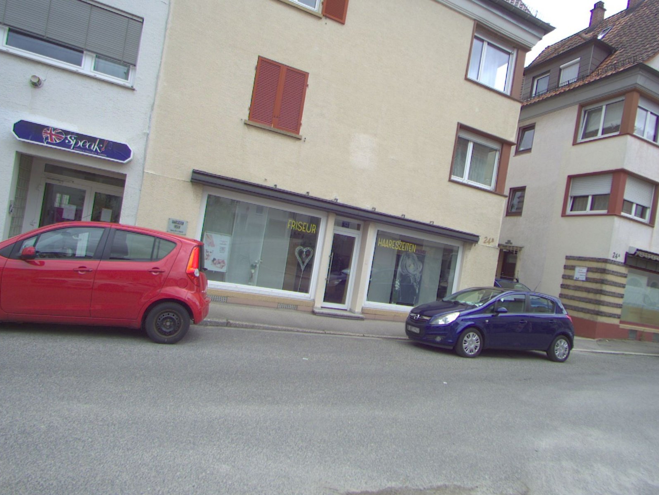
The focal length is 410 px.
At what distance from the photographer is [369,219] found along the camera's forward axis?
34.9 ft

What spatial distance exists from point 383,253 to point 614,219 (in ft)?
30.6

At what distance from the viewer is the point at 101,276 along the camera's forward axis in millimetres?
5626

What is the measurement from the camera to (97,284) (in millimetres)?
5592

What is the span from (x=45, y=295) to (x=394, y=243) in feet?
27.5

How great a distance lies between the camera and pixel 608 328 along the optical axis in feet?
47.1

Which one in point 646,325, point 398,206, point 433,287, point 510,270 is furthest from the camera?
point 510,270

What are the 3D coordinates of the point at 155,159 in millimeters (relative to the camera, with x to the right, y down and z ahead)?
(-3775, -1837, 9123)

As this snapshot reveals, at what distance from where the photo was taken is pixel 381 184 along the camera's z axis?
10995 millimetres

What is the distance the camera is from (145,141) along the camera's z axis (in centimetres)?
906

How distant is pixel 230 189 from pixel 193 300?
4.00 meters

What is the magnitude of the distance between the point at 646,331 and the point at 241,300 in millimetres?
15513

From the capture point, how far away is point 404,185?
1125cm

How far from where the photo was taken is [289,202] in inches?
390

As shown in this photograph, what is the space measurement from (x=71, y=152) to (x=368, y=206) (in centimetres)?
670

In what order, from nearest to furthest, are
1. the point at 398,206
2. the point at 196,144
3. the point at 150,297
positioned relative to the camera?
1. the point at 150,297
2. the point at 196,144
3. the point at 398,206

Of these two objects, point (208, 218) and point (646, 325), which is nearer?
point (208, 218)

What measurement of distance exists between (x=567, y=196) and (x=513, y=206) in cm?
541

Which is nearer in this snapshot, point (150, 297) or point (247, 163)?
point (150, 297)

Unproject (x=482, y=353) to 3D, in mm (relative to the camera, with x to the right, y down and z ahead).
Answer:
(3280, 2187, 8486)

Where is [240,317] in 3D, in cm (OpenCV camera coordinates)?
(-186, 143, 867)

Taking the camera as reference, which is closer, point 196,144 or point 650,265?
point 196,144

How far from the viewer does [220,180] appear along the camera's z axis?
9362 mm
